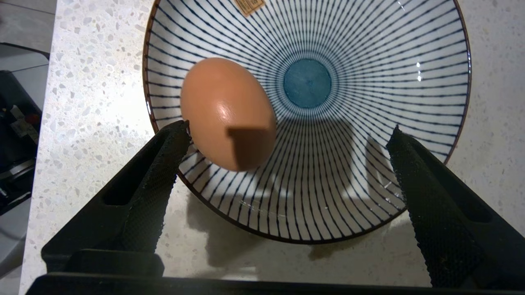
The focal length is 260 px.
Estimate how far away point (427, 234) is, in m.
0.09
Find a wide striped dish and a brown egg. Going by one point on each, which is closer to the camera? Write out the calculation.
Wide striped dish: at (358, 64), depth ≈ 16.2 cm
Brown egg: at (227, 109), depth ≈ 11.4 cm
Compare the depths: 11.4 < 16.2
Closer: brown egg
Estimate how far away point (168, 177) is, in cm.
10.3
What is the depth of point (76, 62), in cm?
15.0
